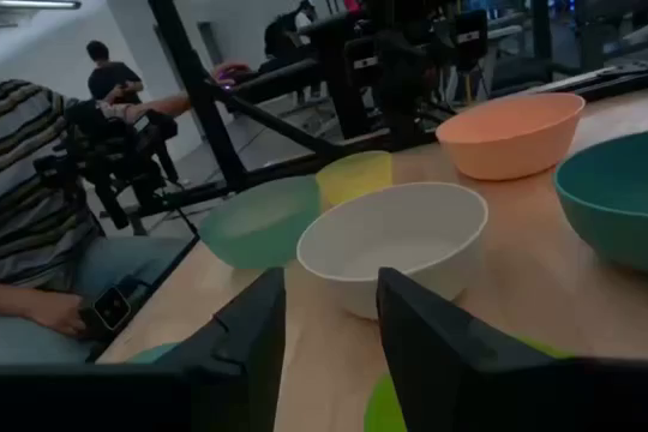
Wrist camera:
Someone directly in front of the camera, looking back at it, wants to face the green bowl at (613, 179). Should they turn left or right? -> left
In a selfie-style mirrored version of this photo, is the green bowl at (613, 179) on the left side? -> yes
Suppose the image is cut down the middle and the two halves trade places. Would the orange bowl at (507, 139) then sit in the left-hand half? -> yes
